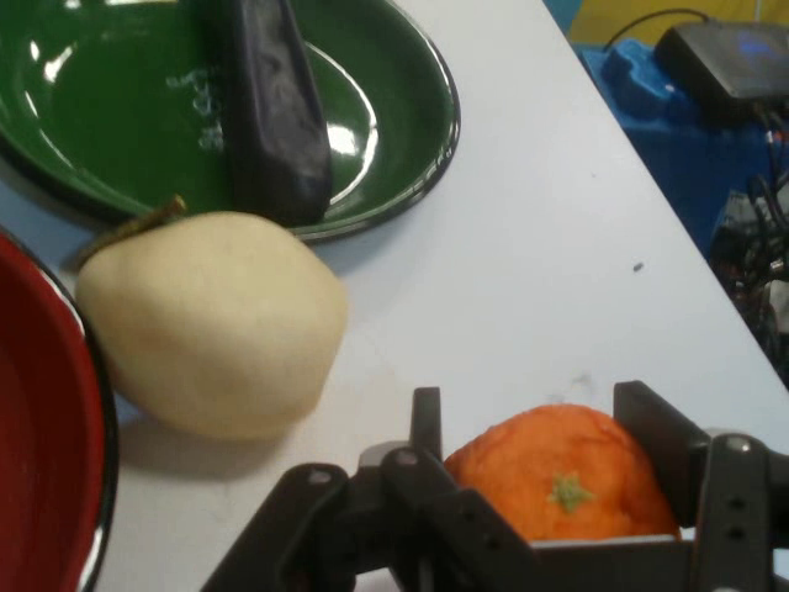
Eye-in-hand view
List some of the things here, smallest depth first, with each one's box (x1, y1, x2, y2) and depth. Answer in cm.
- red bowl: [0, 228, 118, 592]; 23.3 cm
- pale yellow pear: [76, 212, 348, 439]; 23.3 cm
- dark purple eggplant: [222, 0, 332, 226]; 31.2 cm
- green plate: [0, 0, 460, 240]; 34.9 cm
- black electronic box: [655, 20, 789, 122]; 91.3 cm
- blue plastic container: [577, 39, 769, 257]; 98.1 cm

